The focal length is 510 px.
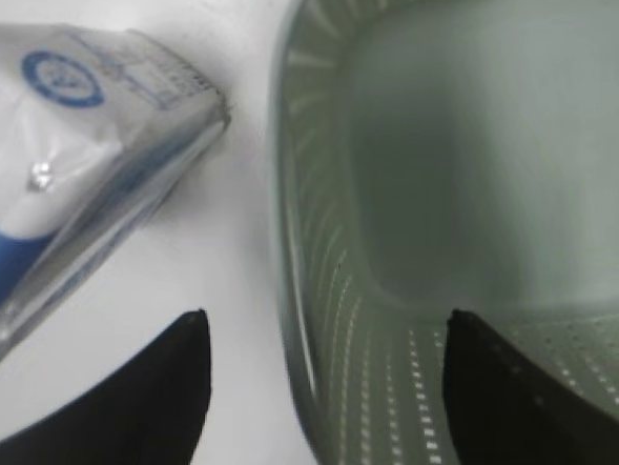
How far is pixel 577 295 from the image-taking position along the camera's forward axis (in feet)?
0.703

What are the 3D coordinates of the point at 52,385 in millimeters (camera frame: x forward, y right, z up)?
(227, -110, -65)

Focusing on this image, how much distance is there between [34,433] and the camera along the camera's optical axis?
0.242 ft

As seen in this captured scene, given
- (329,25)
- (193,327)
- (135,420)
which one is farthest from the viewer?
(329,25)

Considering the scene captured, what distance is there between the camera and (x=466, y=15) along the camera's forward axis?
0.593 ft

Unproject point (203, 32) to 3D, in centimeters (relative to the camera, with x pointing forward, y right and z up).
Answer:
(18.2, -3.8, 7.1)

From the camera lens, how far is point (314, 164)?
0.192 metres

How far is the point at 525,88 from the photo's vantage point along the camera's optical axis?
0.618 feet

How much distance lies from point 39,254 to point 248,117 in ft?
0.356

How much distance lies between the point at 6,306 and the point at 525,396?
0.311 feet

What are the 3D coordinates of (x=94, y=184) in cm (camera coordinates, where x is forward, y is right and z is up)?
(9.6, -4.0, 0.9)

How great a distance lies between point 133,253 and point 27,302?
10.1 cm

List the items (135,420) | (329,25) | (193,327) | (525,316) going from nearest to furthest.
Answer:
1. (135,420)
2. (193,327)
3. (329,25)
4. (525,316)

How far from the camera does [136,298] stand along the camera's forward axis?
21.5cm

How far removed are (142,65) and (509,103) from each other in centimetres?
13.0

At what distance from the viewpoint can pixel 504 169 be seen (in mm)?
198

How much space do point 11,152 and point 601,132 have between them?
194mm

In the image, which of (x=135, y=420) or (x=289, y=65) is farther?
(x=289, y=65)

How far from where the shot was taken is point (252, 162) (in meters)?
0.198

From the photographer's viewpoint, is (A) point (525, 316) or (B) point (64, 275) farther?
(A) point (525, 316)

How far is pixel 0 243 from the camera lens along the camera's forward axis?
9.2 cm

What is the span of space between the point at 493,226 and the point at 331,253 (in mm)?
66
